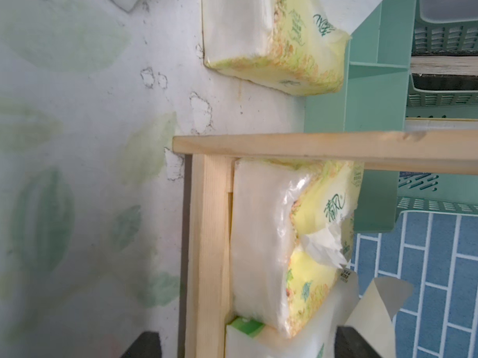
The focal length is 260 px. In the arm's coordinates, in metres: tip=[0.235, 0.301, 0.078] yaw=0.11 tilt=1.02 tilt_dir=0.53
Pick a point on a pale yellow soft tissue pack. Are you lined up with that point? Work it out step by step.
Pale yellow soft tissue pack: at (272, 41)
Spot straight below the gripper: (135, 288)
Offset right in the picture ≈ 0.051 m
Offset up in the picture ≈ 0.116 m
Picture right, in the arm's axes = (cos(yaw), sin(yaw)) = (cos(0.11), sin(0.11)) = (0.994, 0.110)
Picture up, in the arm's axes = (-sin(yaw), cos(yaw)) = (-0.110, 0.994)
Move = offset right × picture right + offset up × picture up = 0.051 × (0.994, 0.110) + 0.116 × (-0.110, 0.994) = (0.038, 0.121) m
New position = tip + move = (0.235, 0.301) + (0.038, 0.121) = (0.273, 0.422) m
Distance to move = √(0.038² + 0.121²) = 0.127 m
Lined up (within 0.02 m)? 0.127 ≥ 0.02, so no
